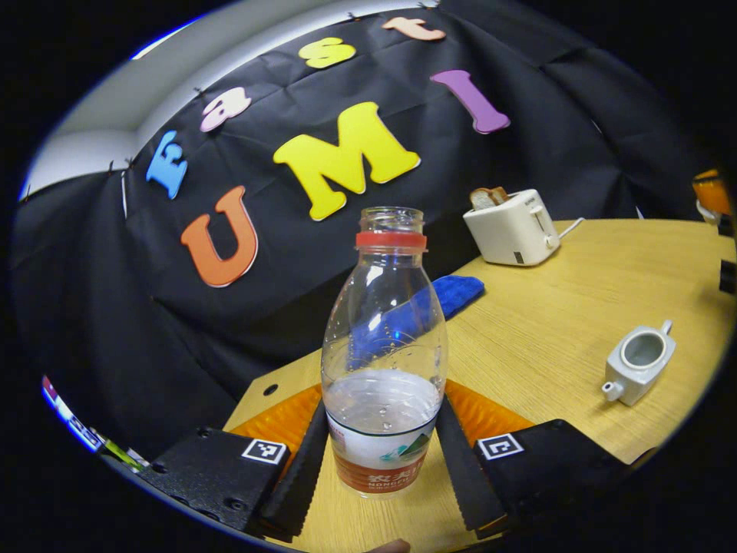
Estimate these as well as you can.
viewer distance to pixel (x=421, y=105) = 521mm
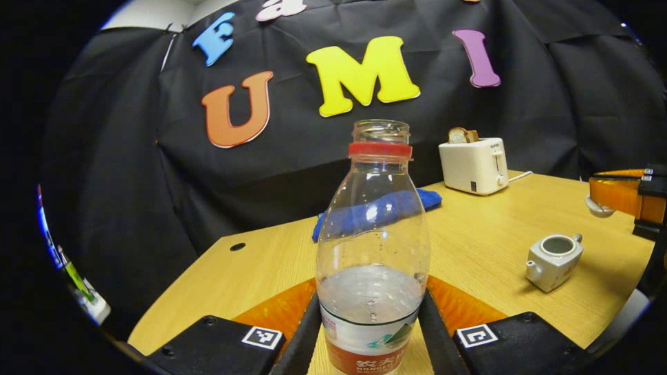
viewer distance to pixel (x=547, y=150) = 491mm
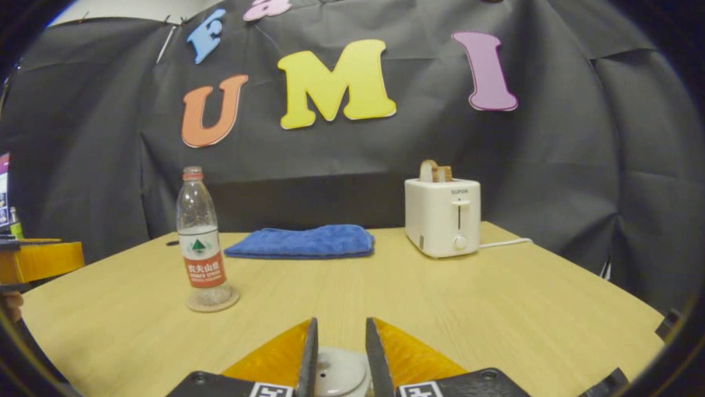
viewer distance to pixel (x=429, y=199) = 536mm
